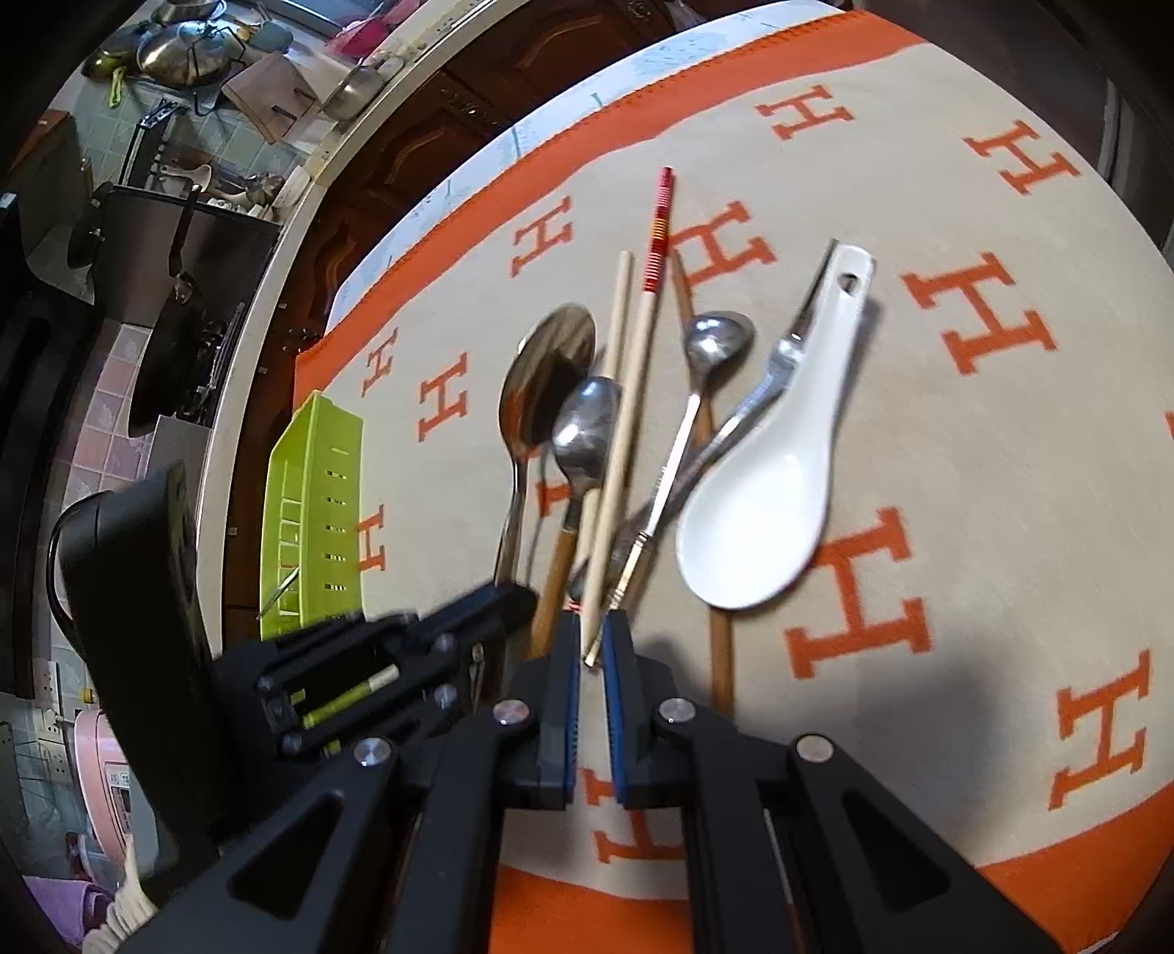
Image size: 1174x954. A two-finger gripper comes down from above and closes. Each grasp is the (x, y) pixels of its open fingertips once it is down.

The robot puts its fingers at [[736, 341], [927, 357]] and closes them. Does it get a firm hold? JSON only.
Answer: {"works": true}

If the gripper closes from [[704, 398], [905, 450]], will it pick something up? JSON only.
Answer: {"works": true}

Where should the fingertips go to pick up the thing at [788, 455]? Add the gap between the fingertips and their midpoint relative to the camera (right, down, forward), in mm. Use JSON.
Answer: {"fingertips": [[729, 408], [870, 446]], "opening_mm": 51, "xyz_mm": [67, -26, 132]}

